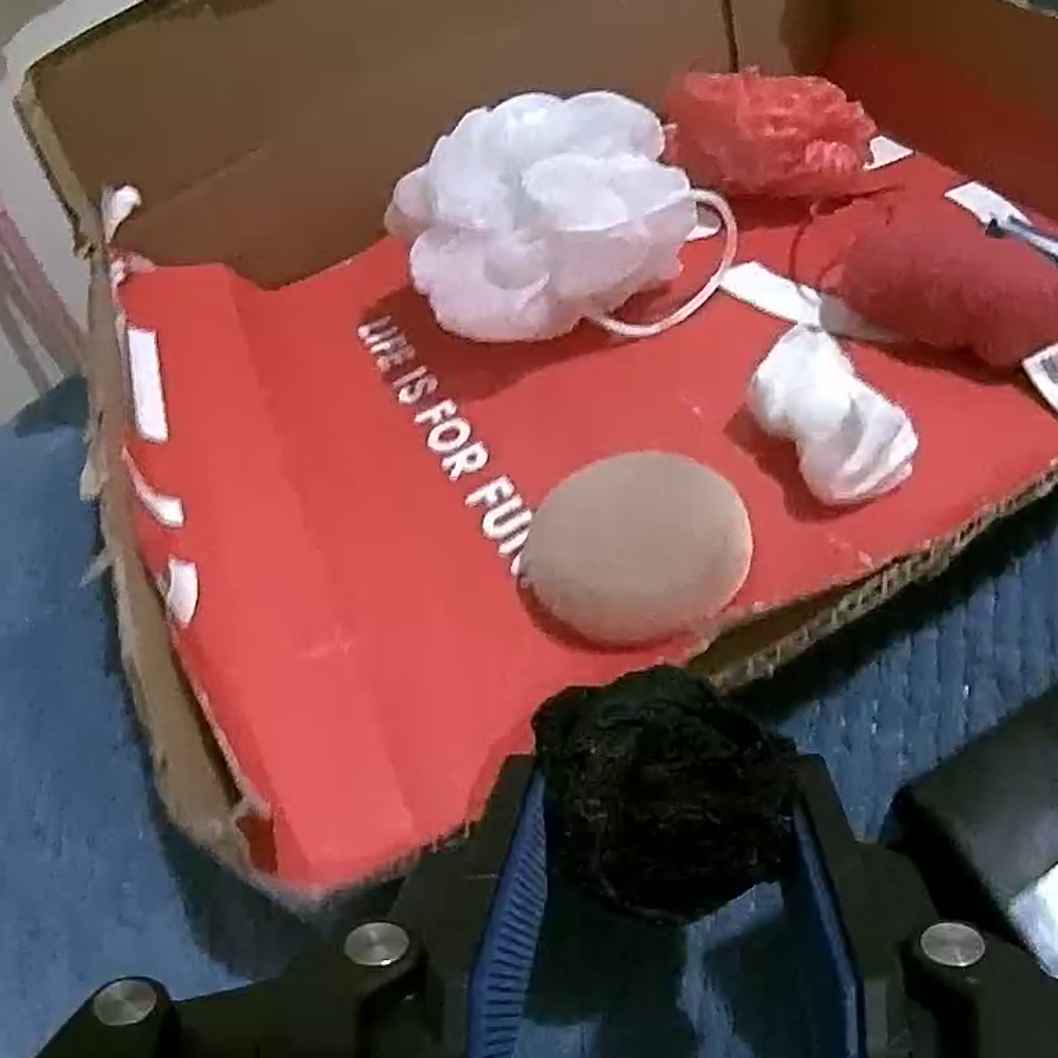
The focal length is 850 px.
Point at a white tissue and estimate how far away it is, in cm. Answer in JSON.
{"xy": [853, 434], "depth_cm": 20.1}
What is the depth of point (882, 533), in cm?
20.5
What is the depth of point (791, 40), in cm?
35.3
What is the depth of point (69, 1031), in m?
0.06
